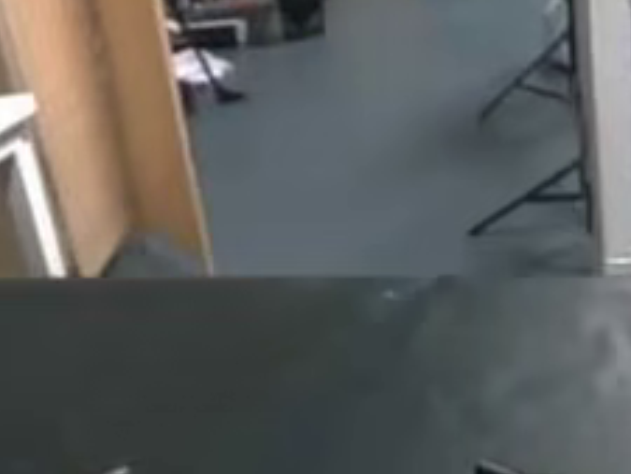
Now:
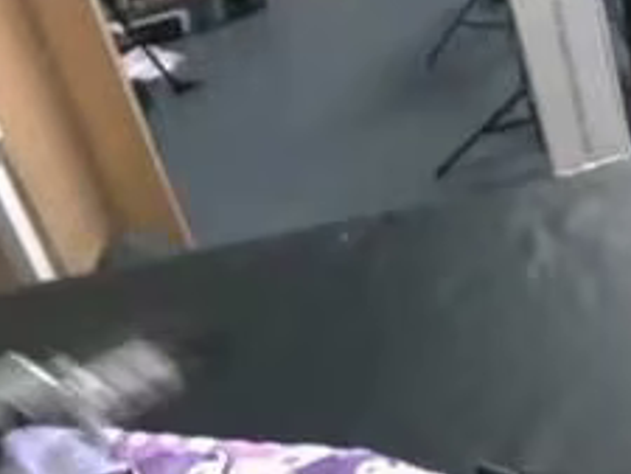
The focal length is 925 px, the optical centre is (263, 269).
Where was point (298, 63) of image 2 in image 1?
[347, 94]
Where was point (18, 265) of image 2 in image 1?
[28, 249]
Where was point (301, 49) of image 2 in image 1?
[352, 81]
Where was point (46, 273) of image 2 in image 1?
[56, 264]
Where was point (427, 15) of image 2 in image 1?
[485, 71]
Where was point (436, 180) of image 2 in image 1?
[469, 240]
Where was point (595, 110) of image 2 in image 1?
out of view
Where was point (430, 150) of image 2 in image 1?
[466, 207]
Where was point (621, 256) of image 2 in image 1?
out of view
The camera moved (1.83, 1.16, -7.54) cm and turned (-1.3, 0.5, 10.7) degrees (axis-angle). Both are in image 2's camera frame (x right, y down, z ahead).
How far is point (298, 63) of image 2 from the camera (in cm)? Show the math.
In image 1: (347, 94)
Lens distortion: small
Corrected for the turn = (347, 94) rotated by (1.3, -0.5, -10.7) degrees = (303, 61)
Shift in x = 303 - 298 = 5 px, too small to triangulate
Estimated depth ≈ 407.2 cm
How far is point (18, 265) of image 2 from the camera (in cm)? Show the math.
In image 1: (28, 249)
Lens distortion: small
Corrected for the turn = (28, 249) rotated by (1.3, -0.5, -10.7) degrees = (18, 273)
Shift in y = 273 - 265 = 8 px, too small to triangulate
Estimated depth ≈ 146.3 cm
